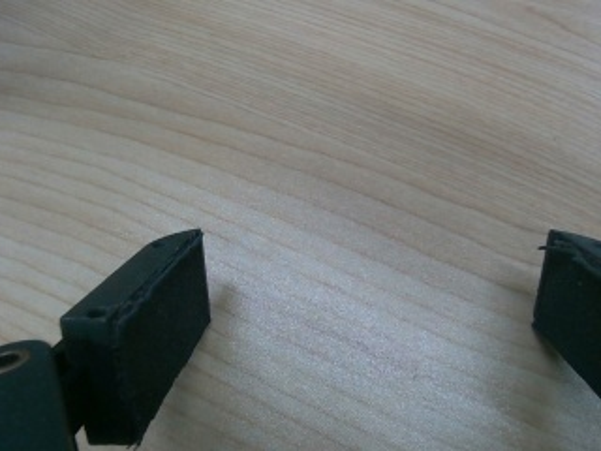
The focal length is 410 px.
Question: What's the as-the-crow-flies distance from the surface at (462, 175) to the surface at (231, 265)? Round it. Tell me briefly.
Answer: roughly 3 inches

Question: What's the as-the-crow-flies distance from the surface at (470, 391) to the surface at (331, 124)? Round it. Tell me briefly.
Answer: roughly 3 inches

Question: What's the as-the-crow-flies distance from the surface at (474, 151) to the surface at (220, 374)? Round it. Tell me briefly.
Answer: roughly 4 inches

